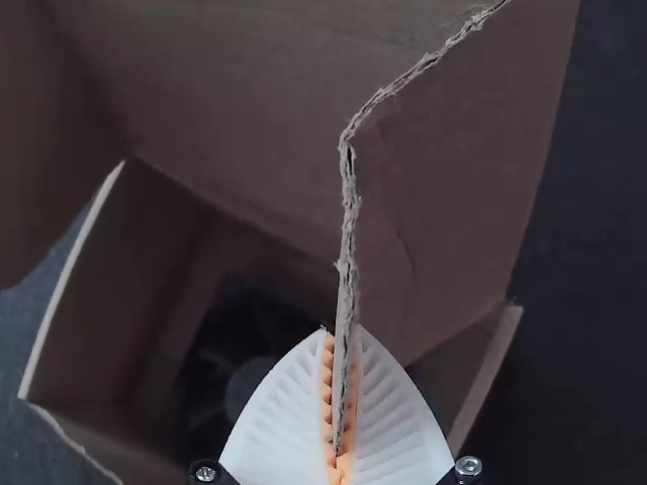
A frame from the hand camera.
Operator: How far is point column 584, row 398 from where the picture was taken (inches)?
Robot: 9.3in.
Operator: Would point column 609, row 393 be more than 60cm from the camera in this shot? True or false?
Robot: False.
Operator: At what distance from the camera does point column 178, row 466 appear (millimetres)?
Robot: 245mm.
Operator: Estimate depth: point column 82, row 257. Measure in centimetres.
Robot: 22.4cm.
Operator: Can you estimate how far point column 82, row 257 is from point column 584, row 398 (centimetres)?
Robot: 24.2cm.
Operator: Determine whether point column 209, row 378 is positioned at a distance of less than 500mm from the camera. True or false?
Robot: True.
